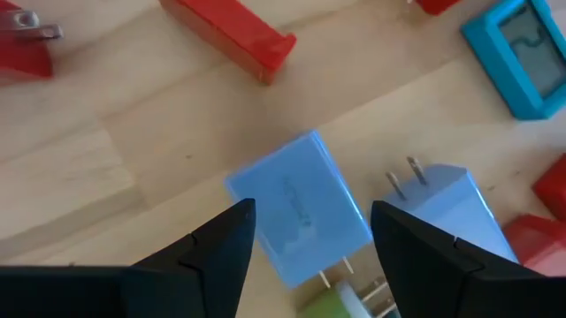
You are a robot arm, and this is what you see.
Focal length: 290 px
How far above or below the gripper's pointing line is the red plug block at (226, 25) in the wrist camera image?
2.6 in up

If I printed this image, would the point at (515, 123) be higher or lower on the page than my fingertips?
higher

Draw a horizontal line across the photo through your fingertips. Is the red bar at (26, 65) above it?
yes

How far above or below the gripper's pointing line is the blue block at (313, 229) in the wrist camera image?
0.5 in down

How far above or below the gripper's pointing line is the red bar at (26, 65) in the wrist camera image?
2.1 in up

